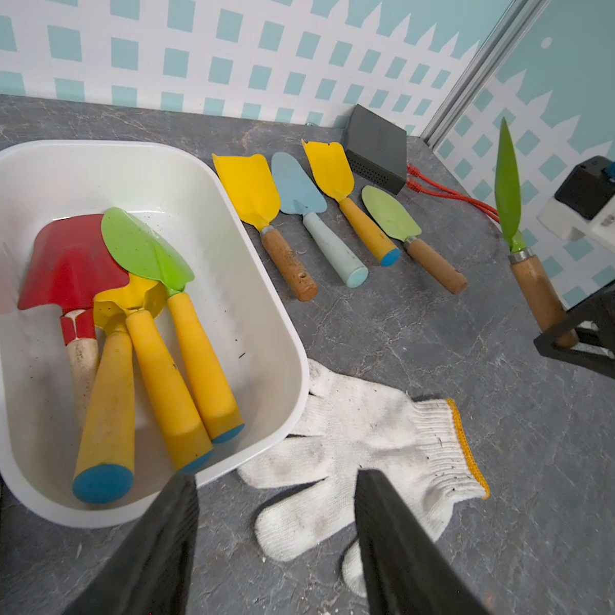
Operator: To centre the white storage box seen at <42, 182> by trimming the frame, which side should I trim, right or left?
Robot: Right
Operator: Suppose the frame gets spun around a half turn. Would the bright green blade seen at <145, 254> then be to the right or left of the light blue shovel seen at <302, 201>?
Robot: Right
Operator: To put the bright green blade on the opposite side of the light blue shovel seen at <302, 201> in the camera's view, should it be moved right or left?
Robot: Right
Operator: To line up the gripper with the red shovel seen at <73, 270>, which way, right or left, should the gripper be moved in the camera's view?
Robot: Left
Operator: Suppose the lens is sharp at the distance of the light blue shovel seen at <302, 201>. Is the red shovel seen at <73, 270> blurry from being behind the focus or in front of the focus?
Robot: In front of the focus
